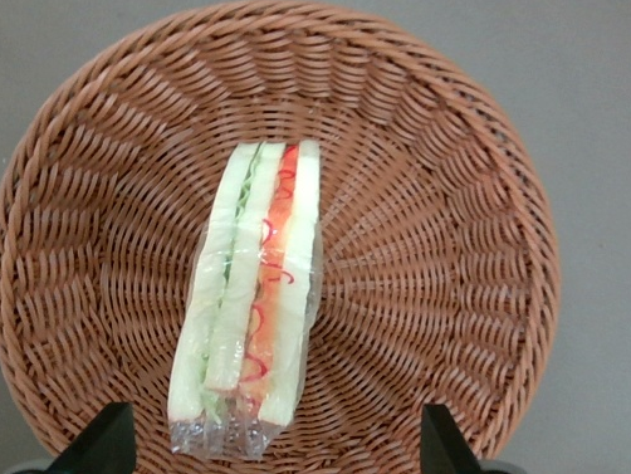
range to the wrapped wedge at <249, 293>: 0.202 metres.
the reddish-brown wicker basket at <77, 199> depth value: 0.267 metres.
lens-to-pixel <118, 446> distance: 0.134 metres.
closer one (pixel <522, 363>, pixel <552, 37>): Pixel <522, 363>.
pixel <610, 436> depth value: 0.321 metres.
pixel <533, 325> distance to camera: 0.247 metres.
measured depth of pixel <412, 272>: 0.287 metres.
measured distance pixel <533, 325> to the wrapped wedge at <249, 293>: 0.148 metres.
